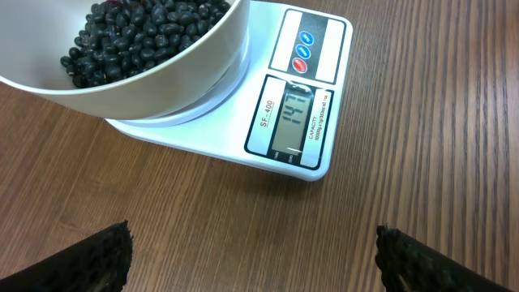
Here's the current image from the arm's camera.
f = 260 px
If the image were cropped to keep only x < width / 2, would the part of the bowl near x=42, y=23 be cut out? No
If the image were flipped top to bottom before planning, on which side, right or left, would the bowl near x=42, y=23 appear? Left
